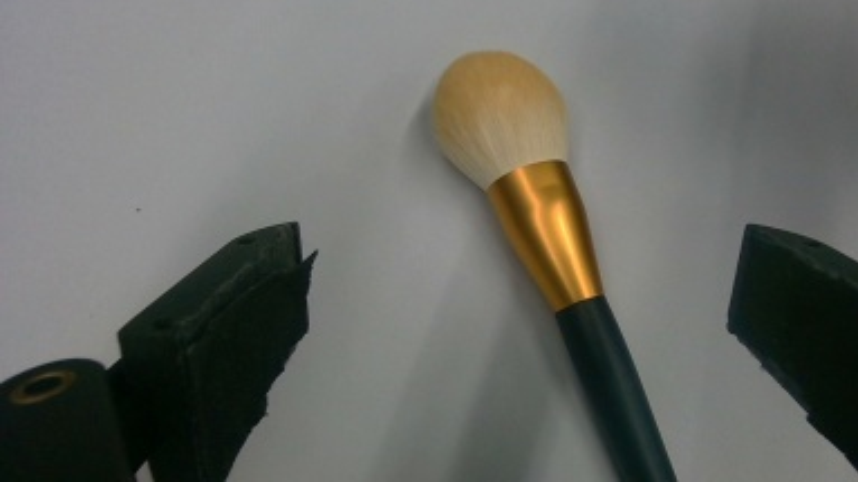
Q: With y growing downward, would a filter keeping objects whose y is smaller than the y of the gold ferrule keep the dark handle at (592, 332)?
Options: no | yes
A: no
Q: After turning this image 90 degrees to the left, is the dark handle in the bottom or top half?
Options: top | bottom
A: top
